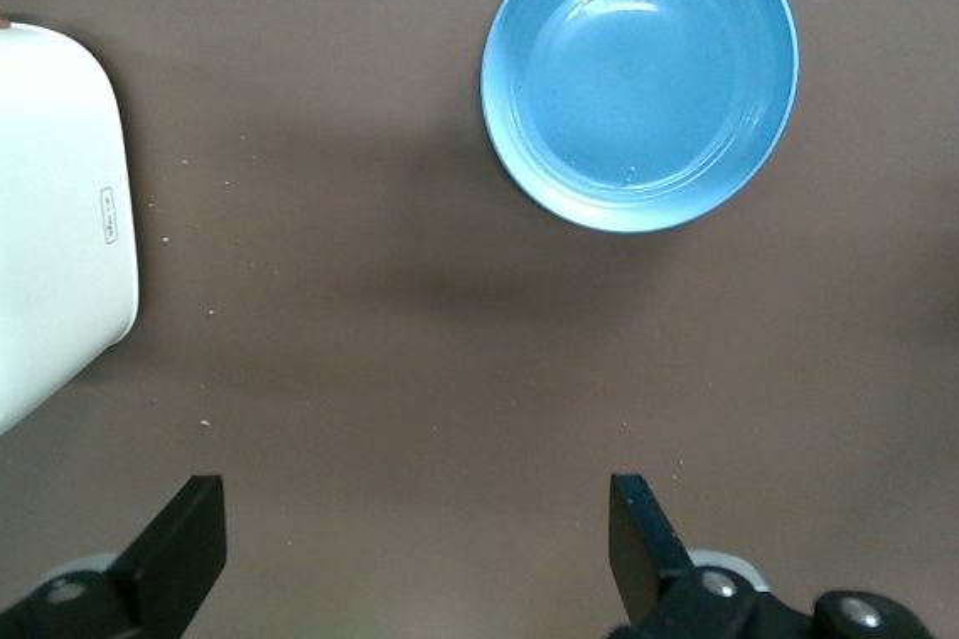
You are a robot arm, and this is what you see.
Which way should the camera pan to push the blue plate seen at 641,69 out of the frame as quickly as possible: left or right?
left

From the camera's perspective, should a hand pushing the toaster sideways toward the gripper start on its left or right side?
left

Which half of the photo would you search to find the toaster, left or right?
left

